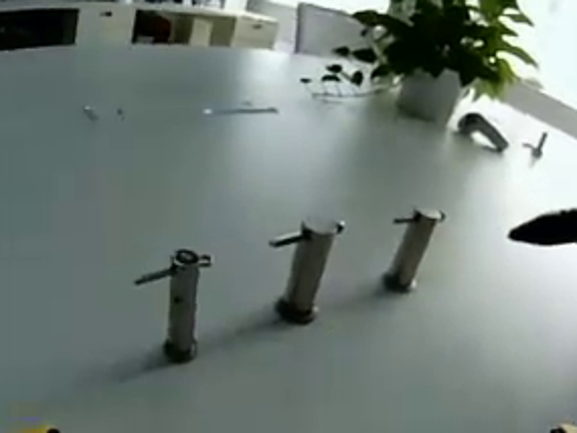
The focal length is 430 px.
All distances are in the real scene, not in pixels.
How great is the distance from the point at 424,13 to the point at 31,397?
0.94m

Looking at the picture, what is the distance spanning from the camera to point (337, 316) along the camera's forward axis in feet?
0.89

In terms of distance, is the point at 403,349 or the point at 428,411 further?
the point at 403,349

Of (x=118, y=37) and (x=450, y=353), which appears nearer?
(x=450, y=353)

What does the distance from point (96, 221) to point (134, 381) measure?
152 mm

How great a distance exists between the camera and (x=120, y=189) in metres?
0.35

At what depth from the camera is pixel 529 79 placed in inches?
86.98

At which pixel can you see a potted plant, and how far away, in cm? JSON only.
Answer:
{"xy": [442, 39], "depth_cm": 81.1}

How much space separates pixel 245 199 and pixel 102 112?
273 millimetres

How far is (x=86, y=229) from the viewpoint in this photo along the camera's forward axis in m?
0.29

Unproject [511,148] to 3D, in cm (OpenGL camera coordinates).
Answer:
(52.4, 16.8, -91.1)

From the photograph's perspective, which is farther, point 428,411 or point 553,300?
point 553,300

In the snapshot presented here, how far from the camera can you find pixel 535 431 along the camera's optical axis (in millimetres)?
207

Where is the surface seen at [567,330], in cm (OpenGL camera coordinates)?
(24.6, -9.7, -31.0)

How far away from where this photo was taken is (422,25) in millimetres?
823

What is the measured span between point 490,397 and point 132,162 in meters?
0.37

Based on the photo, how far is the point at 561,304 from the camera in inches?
13.66

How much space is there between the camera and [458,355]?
261 millimetres
